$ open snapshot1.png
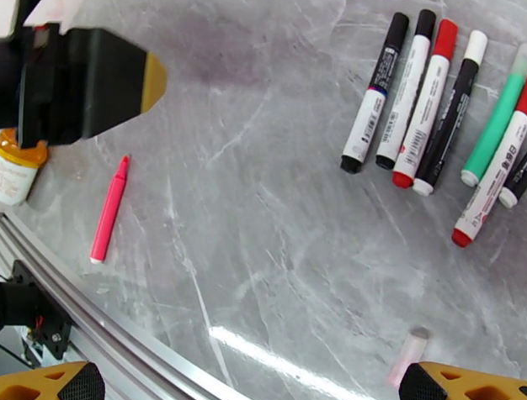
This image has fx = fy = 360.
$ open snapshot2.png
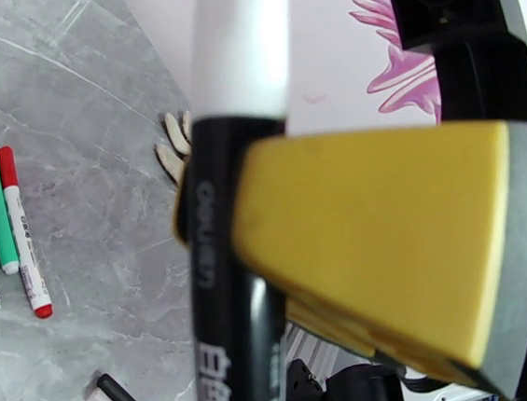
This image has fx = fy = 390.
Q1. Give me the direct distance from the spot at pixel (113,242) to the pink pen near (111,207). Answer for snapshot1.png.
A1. 3.9 centimeters

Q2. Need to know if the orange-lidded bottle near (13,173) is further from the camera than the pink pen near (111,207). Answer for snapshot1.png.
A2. yes

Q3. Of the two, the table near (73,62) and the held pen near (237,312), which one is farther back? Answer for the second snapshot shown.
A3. the table

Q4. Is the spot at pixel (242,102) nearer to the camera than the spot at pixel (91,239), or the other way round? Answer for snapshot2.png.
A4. the spot at pixel (242,102)

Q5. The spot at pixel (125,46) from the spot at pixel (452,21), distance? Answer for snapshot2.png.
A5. 52.0 centimeters

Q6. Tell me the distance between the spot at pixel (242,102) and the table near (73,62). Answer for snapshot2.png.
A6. 45.5 centimeters

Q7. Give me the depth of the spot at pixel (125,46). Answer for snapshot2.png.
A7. 51.8 centimeters

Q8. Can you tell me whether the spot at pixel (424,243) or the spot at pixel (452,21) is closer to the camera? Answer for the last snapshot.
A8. the spot at pixel (424,243)

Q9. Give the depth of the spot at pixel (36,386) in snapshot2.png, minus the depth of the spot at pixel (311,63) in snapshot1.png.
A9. -7.6 centimeters

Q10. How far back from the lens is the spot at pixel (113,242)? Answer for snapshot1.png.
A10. 36.4 centimeters

